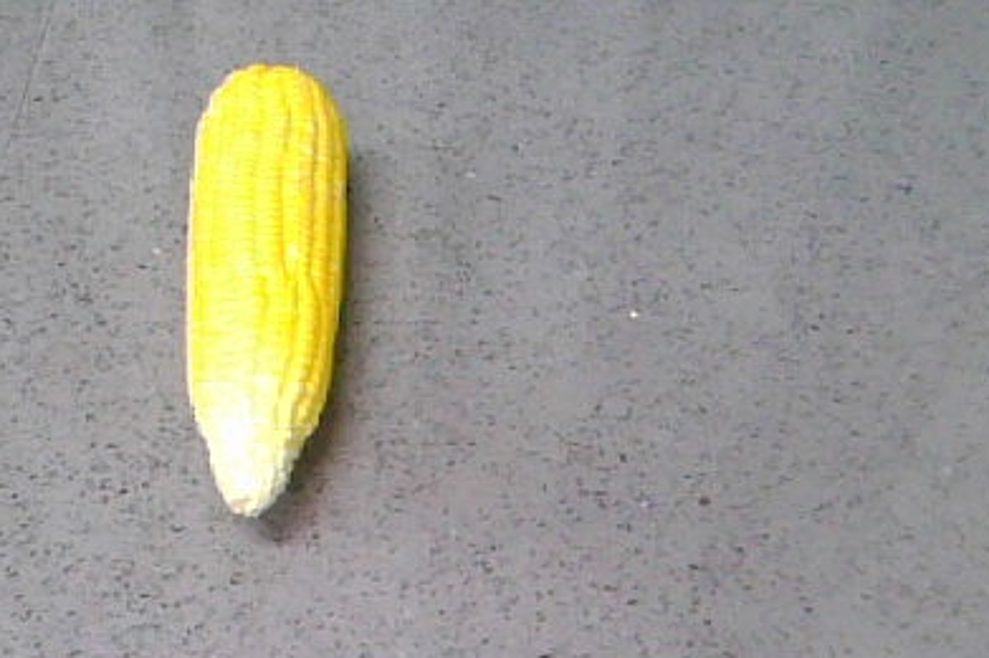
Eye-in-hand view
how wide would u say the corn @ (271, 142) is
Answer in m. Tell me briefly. Width-wise, the corn @ (271, 142) comes in at 0.045 meters.
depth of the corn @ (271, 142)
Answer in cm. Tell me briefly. The corn @ (271, 142) lies at roughly 39.9 centimeters from the camera.
